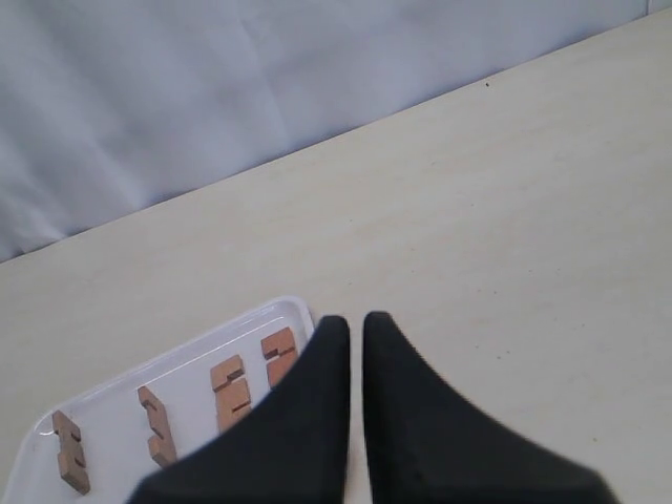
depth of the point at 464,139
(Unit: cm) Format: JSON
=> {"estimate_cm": 57.0}
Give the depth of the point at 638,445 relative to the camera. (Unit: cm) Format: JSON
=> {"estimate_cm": 25.8}
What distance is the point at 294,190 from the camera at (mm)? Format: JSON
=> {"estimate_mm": 628}
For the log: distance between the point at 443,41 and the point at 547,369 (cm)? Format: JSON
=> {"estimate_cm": 43.2}
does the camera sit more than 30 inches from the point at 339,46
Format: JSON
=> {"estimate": false}
